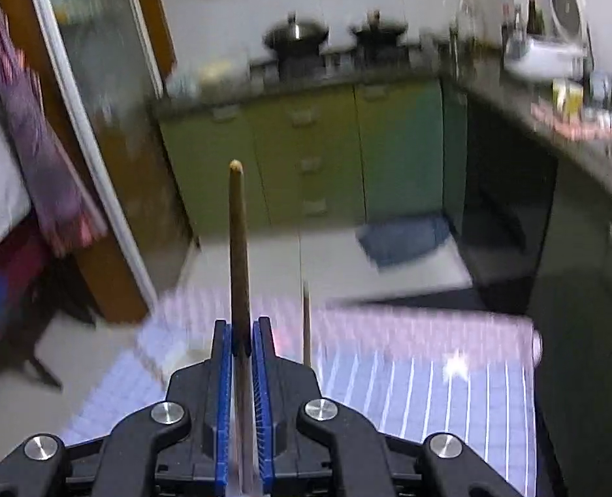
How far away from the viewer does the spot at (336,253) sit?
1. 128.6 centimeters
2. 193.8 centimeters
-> 2
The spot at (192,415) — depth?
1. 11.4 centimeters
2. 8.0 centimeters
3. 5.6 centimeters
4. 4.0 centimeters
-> 2
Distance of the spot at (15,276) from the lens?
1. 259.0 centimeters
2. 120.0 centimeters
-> 2
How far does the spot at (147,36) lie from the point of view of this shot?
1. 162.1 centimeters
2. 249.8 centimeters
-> 1
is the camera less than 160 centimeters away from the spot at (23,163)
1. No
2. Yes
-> 2
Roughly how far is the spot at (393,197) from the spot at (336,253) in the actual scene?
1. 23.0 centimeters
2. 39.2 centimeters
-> 2
